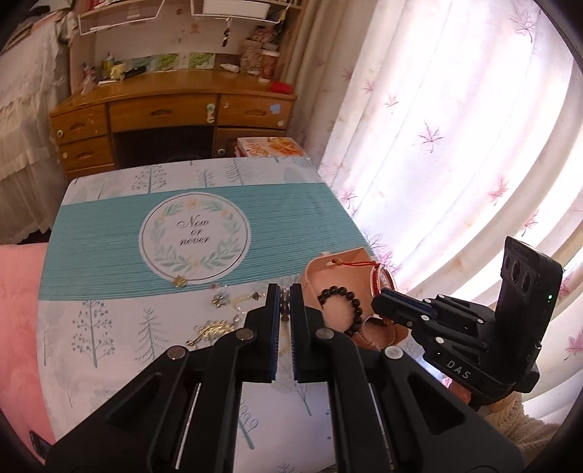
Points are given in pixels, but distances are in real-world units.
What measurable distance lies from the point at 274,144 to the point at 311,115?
0.231 meters

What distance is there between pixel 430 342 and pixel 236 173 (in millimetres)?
496

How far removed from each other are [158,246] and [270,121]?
818mm

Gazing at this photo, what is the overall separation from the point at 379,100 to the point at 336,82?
281 mm

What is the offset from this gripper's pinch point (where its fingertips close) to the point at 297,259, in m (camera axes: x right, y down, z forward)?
(0.022, 0.020, 0.257)

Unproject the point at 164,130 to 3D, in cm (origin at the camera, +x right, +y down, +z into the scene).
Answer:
(-52.6, -42.9, 80.0)

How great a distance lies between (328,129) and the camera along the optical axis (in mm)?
800

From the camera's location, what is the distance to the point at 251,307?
311 mm

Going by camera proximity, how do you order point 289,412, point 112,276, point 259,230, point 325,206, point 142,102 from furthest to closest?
point 142,102
point 325,206
point 259,230
point 112,276
point 289,412

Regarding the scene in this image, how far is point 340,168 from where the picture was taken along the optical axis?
2.318 ft

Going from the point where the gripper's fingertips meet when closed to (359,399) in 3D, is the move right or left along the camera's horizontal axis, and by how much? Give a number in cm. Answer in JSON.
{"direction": "right", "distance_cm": 2.1}

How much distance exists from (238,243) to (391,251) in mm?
453

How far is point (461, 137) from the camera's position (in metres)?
0.325

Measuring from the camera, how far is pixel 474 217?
1.043 ft

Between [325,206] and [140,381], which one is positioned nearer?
[140,381]

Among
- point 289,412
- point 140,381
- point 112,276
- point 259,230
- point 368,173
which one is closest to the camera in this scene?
point 140,381

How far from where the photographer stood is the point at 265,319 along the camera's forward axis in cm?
9.0

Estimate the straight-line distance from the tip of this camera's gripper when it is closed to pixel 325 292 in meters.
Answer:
0.230

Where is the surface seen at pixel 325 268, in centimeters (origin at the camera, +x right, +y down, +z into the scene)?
(6.9, 6.9, 37.9)

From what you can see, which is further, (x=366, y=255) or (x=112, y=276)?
(x=366, y=255)

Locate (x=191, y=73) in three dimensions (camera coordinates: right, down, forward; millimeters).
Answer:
(-518, -853, 926)

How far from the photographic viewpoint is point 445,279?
0.358m

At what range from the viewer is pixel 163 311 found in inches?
10.62

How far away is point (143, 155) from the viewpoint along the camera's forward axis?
2.780ft

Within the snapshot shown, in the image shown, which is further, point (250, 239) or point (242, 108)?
point (242, 108)

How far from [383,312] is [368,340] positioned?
0.179m

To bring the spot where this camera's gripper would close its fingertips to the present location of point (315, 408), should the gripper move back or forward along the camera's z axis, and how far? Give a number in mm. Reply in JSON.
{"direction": "forward", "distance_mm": 97}
